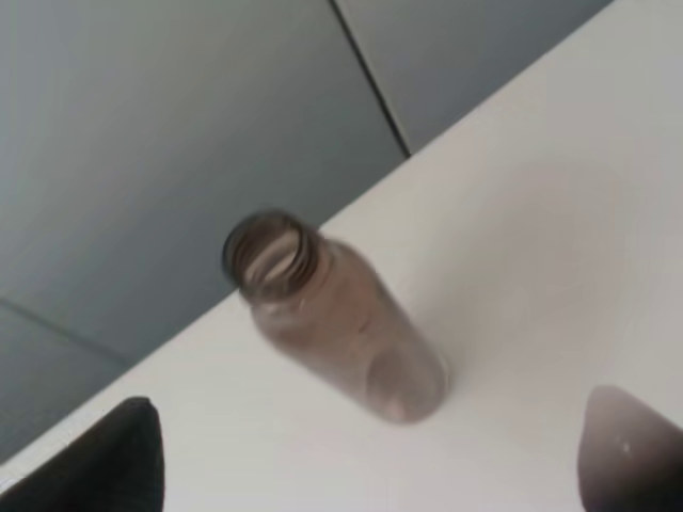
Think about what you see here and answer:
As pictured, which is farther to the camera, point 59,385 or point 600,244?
point 59,385

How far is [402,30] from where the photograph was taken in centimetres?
59.8

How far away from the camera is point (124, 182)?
23.28 inches

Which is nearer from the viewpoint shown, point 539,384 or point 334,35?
point 539,384

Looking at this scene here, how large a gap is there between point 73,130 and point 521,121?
1.206 ft

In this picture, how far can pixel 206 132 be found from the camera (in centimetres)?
60.0

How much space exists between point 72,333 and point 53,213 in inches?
5.71

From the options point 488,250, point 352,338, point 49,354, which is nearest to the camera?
point 352,338

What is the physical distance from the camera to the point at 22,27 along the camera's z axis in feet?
1.569

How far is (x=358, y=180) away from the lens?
72.9 cm

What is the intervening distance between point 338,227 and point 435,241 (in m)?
0.086

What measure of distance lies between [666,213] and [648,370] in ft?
0.373

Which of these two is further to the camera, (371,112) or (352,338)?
(371,112)

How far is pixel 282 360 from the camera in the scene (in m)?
0.498

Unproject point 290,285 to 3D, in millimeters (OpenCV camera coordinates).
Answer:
(-23, 15, 301)

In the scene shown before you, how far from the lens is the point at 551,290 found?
44.9 centimetres

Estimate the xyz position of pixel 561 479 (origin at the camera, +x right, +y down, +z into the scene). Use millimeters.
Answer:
(132, 135, 389)

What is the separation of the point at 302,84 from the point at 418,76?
118mm

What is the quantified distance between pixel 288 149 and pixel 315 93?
63mm

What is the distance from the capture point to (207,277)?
0.700 meters

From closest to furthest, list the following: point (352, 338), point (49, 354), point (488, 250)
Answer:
point (352, 338) → point (488, 250) → point (49, 354)

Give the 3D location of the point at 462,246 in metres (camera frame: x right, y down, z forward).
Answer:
(0.092, -0.005, 0.490)

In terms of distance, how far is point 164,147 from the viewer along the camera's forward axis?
1.936 feet
